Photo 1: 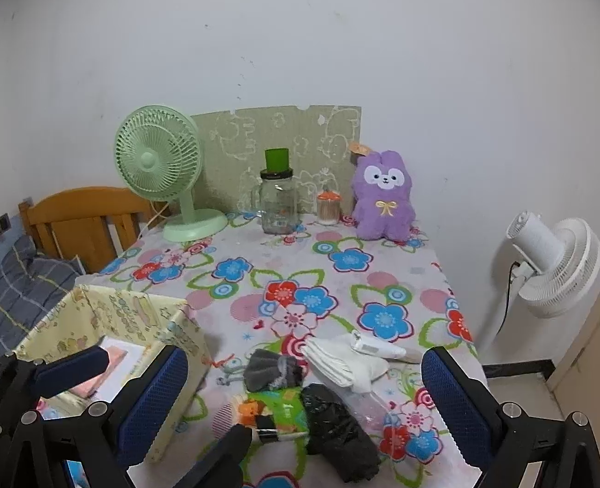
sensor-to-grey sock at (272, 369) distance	26.8 cm
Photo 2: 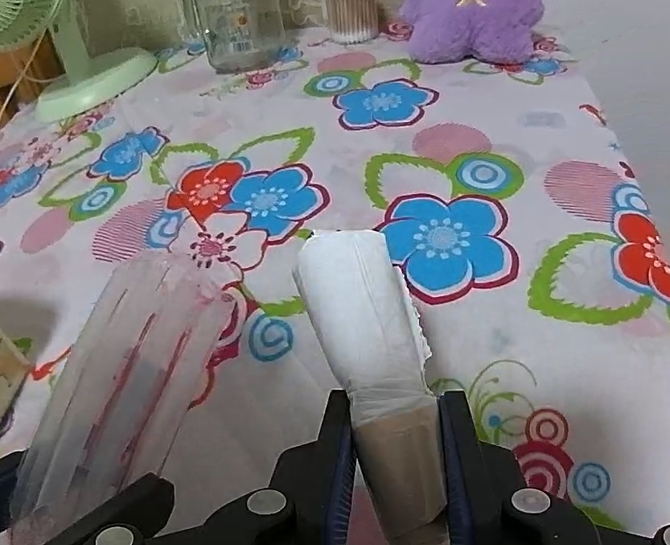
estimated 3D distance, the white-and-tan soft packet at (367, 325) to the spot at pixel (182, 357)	6.4 cm
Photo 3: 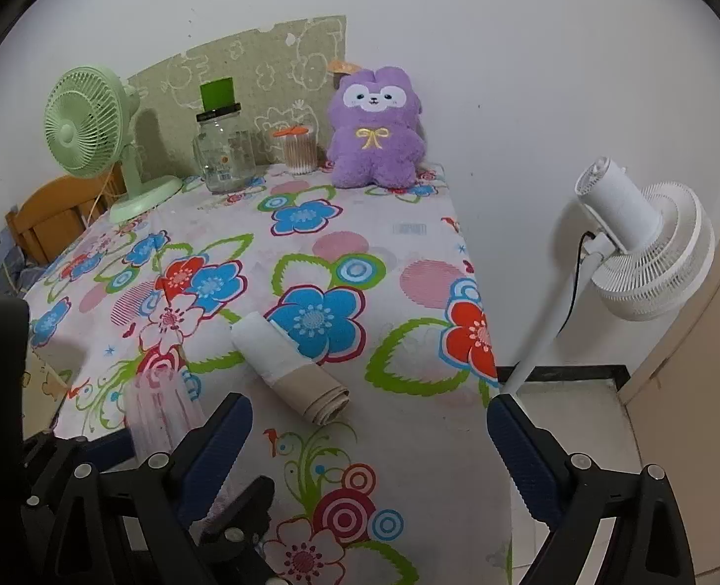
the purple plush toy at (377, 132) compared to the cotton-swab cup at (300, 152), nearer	the purple plush toy
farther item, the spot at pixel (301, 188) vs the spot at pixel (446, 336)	the spot at pixel (301, 188)
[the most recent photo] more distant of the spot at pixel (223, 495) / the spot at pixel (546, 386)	the spot at pixel (546, 386)
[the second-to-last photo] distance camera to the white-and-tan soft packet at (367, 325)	12.5 cm
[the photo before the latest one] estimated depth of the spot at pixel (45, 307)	27.2 cm
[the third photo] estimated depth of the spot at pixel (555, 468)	5.9 cm
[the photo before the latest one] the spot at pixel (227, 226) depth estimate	29.5 cm
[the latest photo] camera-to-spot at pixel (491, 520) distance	10.9 cm
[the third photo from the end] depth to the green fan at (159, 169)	51.2 cm
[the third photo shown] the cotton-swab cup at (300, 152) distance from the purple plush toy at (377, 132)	14.2 cm
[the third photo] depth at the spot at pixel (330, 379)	16.4 cm
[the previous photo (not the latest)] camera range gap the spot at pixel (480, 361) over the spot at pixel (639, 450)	4.5 cm
